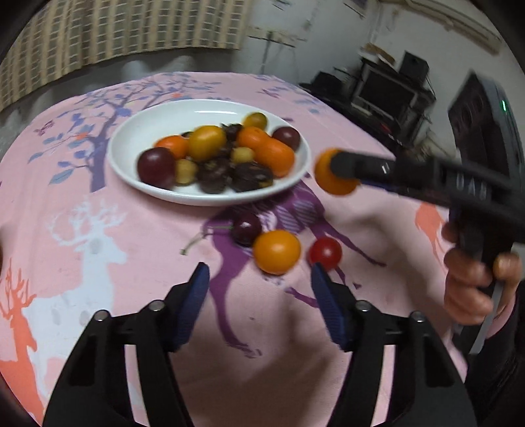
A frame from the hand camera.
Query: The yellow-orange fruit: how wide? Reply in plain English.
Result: I'd say 1.4 inches.
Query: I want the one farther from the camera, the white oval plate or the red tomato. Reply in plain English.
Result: The white oval plate, it's more distant.
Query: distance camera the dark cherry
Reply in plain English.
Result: Estimated at 6.3 inches.
